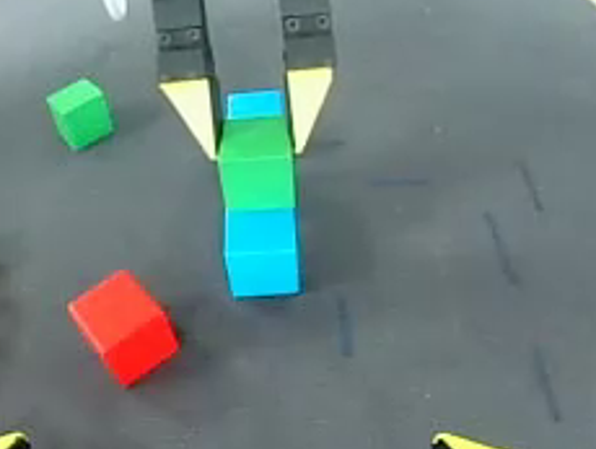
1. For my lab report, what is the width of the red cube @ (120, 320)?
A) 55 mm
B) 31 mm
B
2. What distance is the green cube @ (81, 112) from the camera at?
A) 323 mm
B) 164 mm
A
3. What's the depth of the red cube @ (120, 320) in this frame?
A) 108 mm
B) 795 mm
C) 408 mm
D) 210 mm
D
